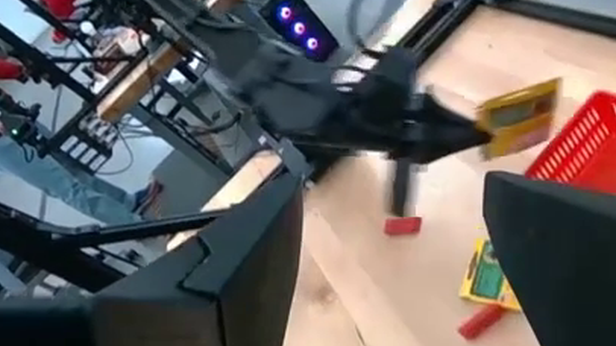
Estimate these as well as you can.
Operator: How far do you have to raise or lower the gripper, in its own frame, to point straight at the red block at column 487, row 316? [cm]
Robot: down by 30.1
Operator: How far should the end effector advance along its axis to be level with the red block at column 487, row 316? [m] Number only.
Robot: 0.284
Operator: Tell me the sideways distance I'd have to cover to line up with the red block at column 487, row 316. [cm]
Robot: right by 12.1
